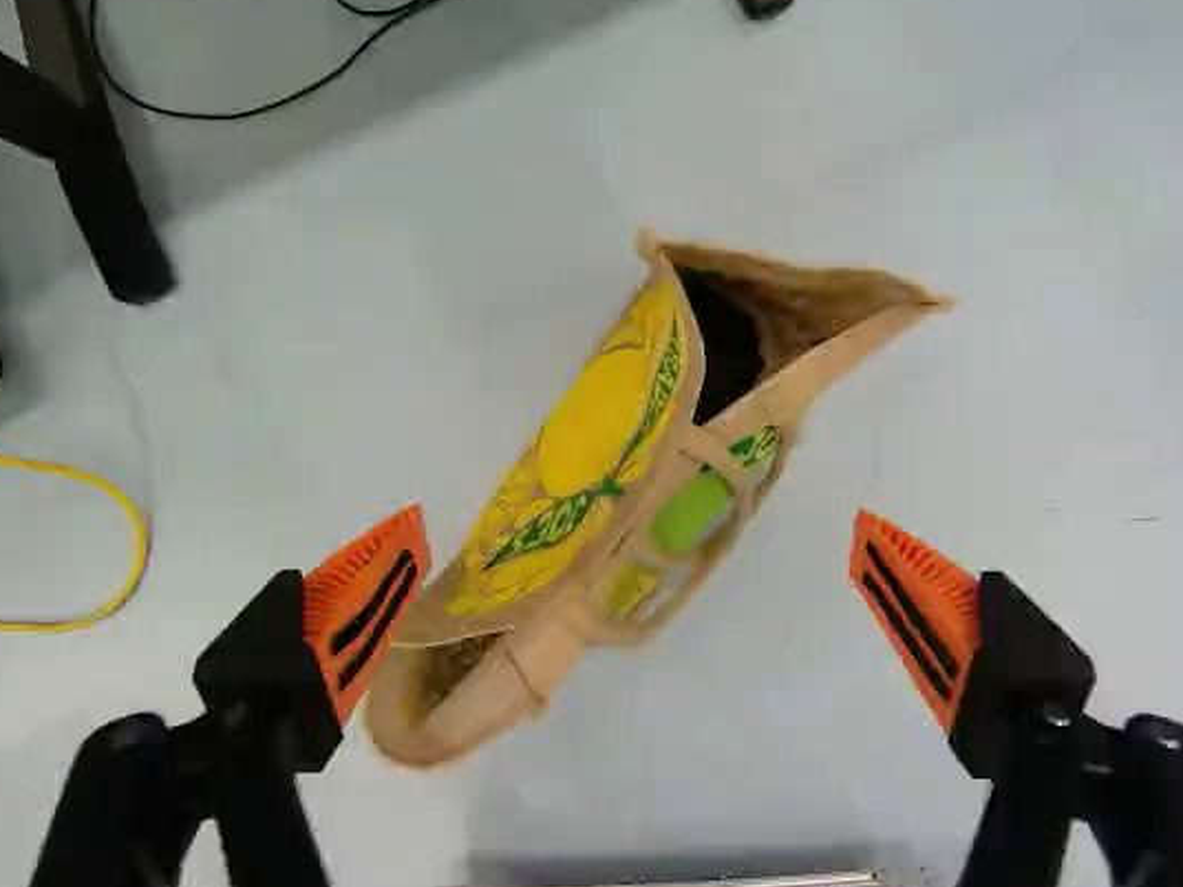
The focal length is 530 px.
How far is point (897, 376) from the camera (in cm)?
65.7
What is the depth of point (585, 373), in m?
0.62
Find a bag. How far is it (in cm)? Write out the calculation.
Position in the image: (643, 477)
Edge pixels: (377, 744), (795, 268)
Apparent size = √((795 - 377)² + (744 - 268)²) = 633 px
Real size ≈ 42.1 cm
Distance from the camera = focal length · real size / apparent size = 530 · 42.1 / 633 = 35.2 cm
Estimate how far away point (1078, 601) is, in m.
0.64
